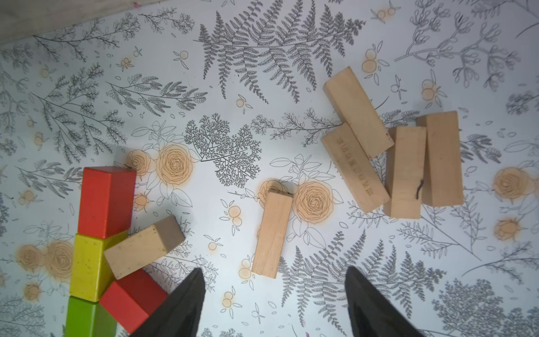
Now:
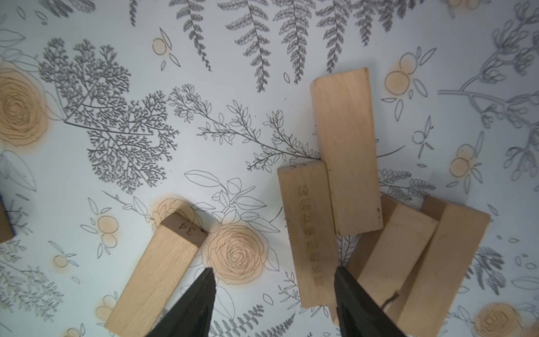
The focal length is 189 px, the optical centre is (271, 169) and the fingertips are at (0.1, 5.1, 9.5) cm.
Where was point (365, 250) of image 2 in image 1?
[390, 162]
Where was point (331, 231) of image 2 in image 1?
[365, 157]
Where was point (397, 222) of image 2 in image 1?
[401, 137]
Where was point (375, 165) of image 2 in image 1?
[376, 113]
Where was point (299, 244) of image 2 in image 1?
[349, 173]
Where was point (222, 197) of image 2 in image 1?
[294, 169]
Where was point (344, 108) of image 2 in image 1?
[345, 90]
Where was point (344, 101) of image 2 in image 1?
[344, 87]
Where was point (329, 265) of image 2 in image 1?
[372, 179]
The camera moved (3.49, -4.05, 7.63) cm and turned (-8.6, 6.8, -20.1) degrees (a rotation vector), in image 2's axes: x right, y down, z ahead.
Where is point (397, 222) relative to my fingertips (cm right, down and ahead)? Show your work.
Same point in image 1: (401, 137)
Lens distortion: small, but non-square pixels can throw off triangulation
Depth ~ 10.3 cm
Right of the camera ~ 6.8 cm
Down from the camera ~ 2.7 cm
From the fingertips = (right, down, depth) - fingertips = (6.8, 2.7, 10.3) - (0.1, 5.1, 9.5) = (6.7, -2.4, 0.8) cm
Between the fingers? no
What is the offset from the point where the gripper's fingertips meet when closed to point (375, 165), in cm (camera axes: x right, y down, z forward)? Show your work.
Same point in image 1: (376, 113)
Lens distortion: small, but non-square pixels can throw off triangulation
Depth ~ 9.6 cm
Right of the camera = (x - centre x) * depth / focal length = (375 - 271) * 9.6 / 189 = 5.3 cm
Down from the camera = (y - centre y) * depth / focal length = (165 - 169) * 9.6 / 189 = -0.2 cm
From the fingertips = (right, down, depth) - fingertips = (5.3, -0.2, 9.6) - (0.1, 5.1, 9.5) = (5.2, -5.3, 0.1) cm
Between the fingers? no
